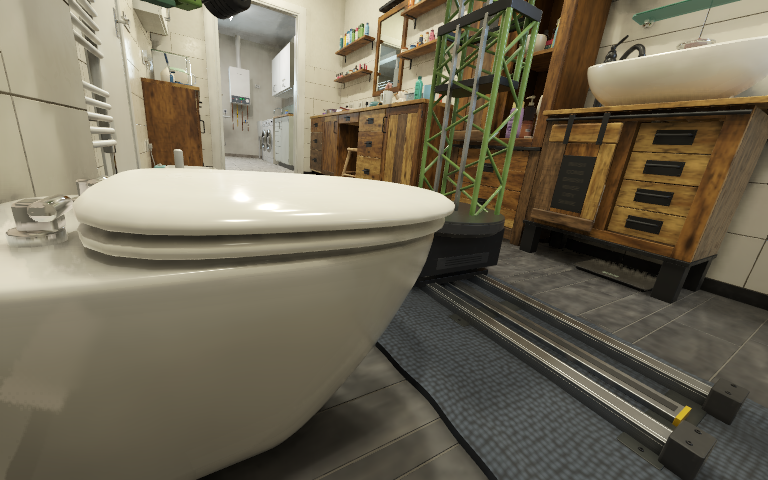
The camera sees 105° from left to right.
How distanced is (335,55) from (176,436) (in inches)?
186.41

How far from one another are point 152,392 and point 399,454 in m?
0.351

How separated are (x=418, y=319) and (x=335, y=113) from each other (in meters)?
3.111

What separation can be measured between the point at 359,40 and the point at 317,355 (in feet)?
13.029

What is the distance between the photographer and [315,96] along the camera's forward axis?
4.129 meters

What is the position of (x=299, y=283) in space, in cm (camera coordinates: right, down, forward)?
(-7.9, 4.1, 27.5)

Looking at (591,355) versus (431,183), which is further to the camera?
(431,183)

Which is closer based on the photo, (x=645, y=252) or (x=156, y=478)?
(x=156, y=478)

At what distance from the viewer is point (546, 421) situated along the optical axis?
517mm

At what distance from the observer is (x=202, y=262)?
0.800 ft

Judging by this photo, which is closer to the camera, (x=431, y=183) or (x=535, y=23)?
(x=535, y=23)

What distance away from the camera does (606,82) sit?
49.01 inches

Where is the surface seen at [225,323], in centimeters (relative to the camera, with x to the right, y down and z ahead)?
(-13.6, 7.2, 25.4)

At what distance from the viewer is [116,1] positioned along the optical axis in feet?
5.745

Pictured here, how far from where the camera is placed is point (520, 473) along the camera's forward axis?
41.7 centimetres

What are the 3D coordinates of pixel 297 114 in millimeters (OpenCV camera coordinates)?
(-1194, -1733, 4075)

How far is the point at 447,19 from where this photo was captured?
3.382 feet

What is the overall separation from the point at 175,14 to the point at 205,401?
4396 millimetres

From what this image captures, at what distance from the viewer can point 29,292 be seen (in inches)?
7.21

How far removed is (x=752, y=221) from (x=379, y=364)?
1553 mm

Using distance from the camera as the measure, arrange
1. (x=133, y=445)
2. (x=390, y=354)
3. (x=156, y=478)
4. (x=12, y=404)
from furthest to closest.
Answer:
1. (x=390, y=354)
2. (x=156, y=478)
3. (x=133, y=445)
4. (x=12, y=404)

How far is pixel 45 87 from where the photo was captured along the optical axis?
1.590ft

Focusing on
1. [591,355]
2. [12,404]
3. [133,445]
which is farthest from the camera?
[591,355]
